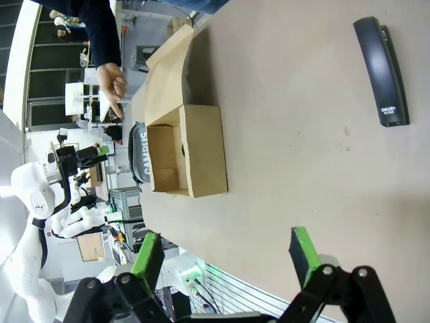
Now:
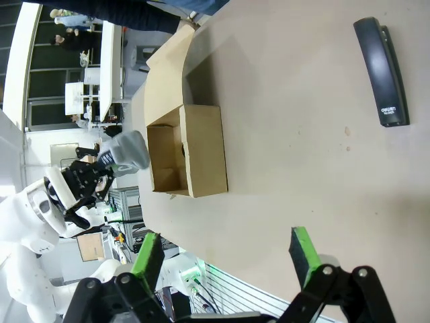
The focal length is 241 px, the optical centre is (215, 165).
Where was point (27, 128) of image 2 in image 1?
[27, 129]
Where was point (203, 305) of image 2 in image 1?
[204, 305]
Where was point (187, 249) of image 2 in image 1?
[187, 249]
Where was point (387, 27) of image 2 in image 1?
[387, 27]
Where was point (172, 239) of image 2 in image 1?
[172, 239]
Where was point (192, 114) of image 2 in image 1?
[192, 114]
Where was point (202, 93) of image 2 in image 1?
[202, 93]
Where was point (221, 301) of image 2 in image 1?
[221, 301]
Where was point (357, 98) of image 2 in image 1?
[356, 98]
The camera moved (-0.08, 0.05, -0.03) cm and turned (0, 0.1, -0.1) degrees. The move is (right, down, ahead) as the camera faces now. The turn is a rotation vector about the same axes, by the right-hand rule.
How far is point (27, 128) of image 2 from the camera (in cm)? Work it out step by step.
Same point in image 1: (27, 129)
Lens distortion: too large to triangulate
Estimated depth ≈ 443.2 cm
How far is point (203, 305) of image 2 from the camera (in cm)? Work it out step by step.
Same point in image 1: (204, 305)
Lens distortion: too large to triangulate
Estimated depth ≈ 92.0 cm
